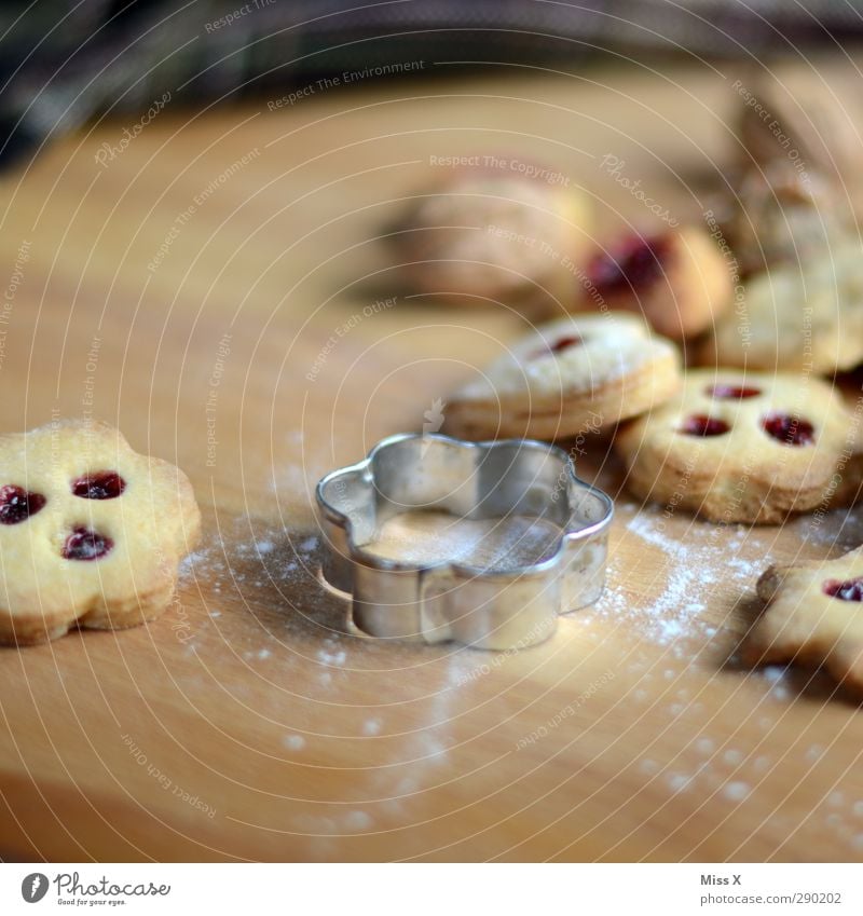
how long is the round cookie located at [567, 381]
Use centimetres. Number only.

5

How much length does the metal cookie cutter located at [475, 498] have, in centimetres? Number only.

5

